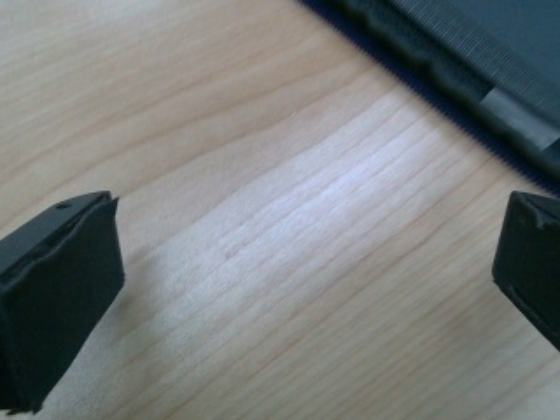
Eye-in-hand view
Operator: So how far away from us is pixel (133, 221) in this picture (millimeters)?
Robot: Approximately 111 mm.
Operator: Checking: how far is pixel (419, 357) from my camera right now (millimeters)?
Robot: Looks like 101 mm.
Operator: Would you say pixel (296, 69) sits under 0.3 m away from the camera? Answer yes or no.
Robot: Yes
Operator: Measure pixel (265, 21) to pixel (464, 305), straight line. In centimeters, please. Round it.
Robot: Best guess: 12 cm.
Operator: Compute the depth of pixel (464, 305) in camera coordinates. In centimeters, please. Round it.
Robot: About 11 cm.
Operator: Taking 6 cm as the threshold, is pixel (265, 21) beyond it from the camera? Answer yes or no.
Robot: Yes
